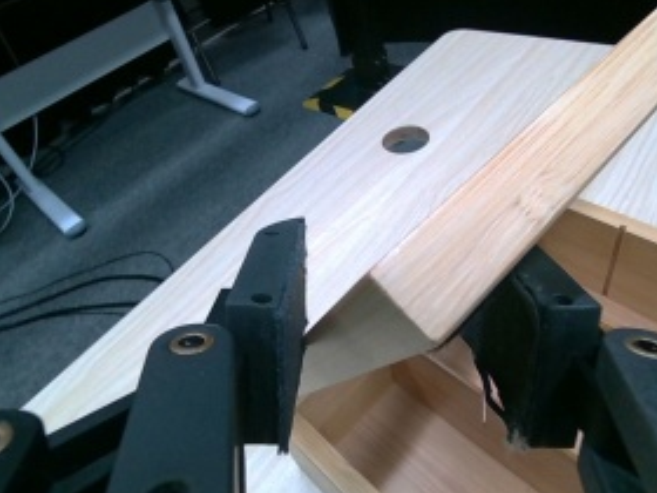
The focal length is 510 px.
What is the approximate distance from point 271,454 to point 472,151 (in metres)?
0.336

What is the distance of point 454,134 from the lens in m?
0.525

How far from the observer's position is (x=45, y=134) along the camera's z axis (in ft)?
6.676

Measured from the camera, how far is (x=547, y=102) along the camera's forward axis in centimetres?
53.1

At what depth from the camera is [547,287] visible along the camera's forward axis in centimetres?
7.9

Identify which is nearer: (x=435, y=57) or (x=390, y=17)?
(x=435, y=57)

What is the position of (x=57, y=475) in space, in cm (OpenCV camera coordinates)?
(-3.3, 2.8, 6.3)

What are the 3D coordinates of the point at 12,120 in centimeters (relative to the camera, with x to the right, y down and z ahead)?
(-104.1, -41.7, 170.3)

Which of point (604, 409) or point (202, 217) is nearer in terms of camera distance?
point (604, 409)

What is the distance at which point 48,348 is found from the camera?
1.306 m

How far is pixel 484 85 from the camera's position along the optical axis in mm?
578

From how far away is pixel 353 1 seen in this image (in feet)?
5.143

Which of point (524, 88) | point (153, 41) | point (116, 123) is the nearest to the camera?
point (524, 88)

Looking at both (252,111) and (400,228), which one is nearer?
(400,228)

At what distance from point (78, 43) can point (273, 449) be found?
1859mm

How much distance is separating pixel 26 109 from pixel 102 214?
456 mm

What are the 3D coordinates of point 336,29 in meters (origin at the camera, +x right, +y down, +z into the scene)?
(0.031, -0.750, 1.742)

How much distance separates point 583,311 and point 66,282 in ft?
5.254

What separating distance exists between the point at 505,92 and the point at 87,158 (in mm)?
1787

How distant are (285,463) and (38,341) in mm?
1241

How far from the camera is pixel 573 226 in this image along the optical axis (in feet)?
1.050

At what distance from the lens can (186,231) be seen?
152.1 cm

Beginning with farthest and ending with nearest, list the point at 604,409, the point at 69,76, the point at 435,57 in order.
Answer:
the point at 69,76, the point at 435,57, the point at 604,409
